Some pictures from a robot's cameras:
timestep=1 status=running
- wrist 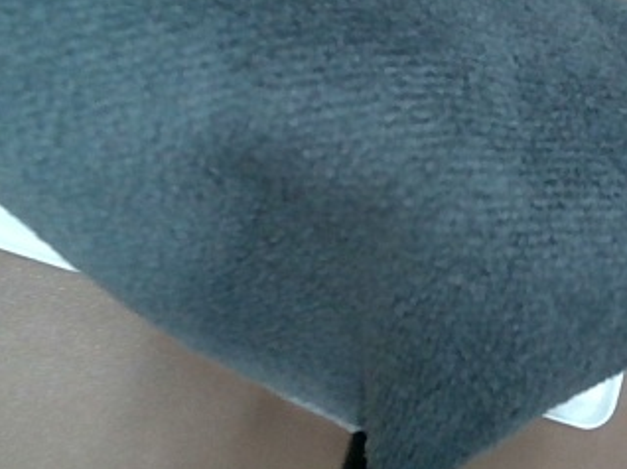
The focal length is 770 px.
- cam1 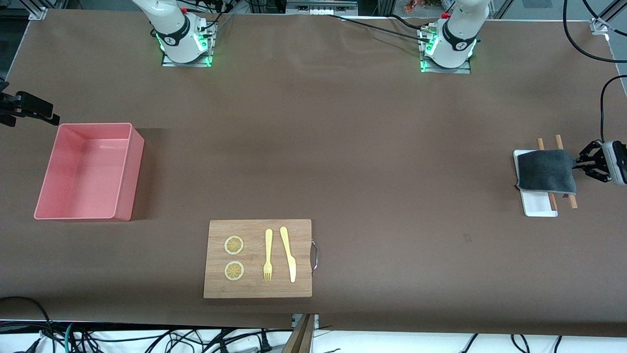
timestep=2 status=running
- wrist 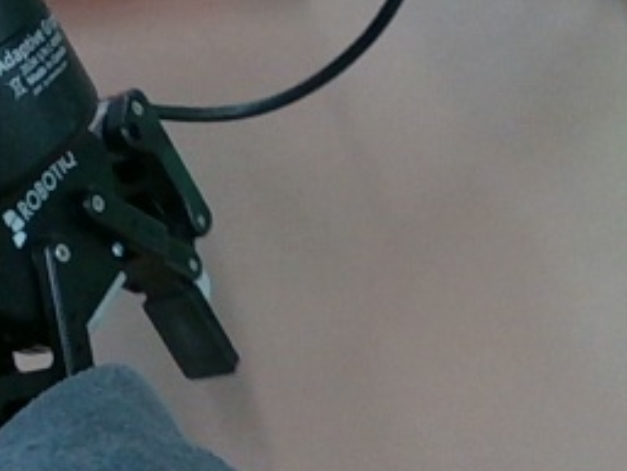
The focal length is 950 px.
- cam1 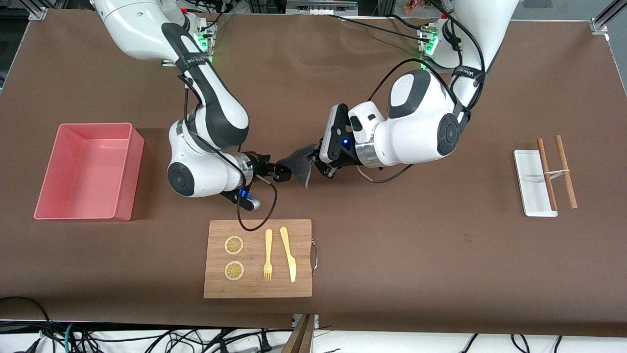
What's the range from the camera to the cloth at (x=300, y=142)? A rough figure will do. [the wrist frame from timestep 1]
Roughly 11 centimeters.
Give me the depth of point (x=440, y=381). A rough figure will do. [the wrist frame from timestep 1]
Roughly 12 centimeters.
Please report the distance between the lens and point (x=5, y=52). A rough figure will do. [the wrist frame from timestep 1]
Roughly 11 centimeters.
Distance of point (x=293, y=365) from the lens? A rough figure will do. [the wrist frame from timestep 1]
Roughly 13 centimeters.
